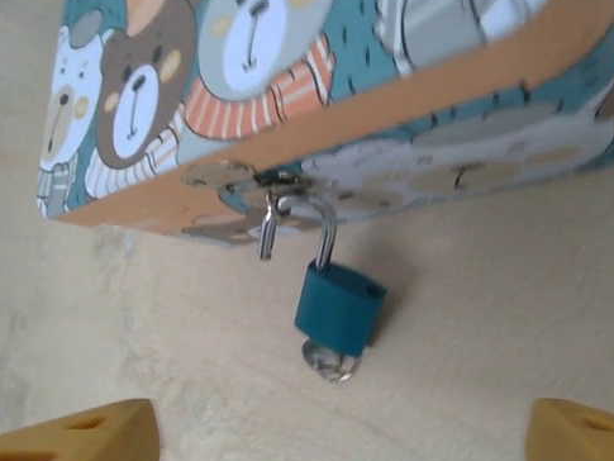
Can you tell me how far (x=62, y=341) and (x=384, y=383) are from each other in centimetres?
23.5

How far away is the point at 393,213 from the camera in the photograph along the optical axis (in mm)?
162

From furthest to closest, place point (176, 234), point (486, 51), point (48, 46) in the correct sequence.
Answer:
point (48, 46), point (176, 234), point (486, 51)

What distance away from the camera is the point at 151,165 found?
0.413ft

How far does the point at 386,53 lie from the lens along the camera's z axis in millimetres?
81

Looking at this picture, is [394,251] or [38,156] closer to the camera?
[394,251]

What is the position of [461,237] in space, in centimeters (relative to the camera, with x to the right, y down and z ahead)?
(4.6, 0.2, 14.4)

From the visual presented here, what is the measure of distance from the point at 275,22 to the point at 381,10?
0.027 m

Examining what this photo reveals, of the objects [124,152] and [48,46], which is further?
[48,46]

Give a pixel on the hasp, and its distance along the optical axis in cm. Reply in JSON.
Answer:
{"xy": [234, 183], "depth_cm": 13.0}

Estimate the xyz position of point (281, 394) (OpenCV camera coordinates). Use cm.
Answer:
(-0.9, 5.9, 18.0)

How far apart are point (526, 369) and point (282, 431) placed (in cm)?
9.1

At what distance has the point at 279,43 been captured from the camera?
0.330 feet

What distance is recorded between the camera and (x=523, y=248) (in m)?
0.131

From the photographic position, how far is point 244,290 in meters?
0.205

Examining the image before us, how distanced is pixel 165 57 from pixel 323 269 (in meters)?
0.072

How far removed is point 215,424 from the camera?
20.2 centimetres

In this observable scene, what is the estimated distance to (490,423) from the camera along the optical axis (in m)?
0.128

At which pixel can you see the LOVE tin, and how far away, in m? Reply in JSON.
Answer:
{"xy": [317, 69], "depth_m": 0.092}

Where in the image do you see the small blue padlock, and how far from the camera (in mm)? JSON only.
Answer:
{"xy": [339, 303], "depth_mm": 144}
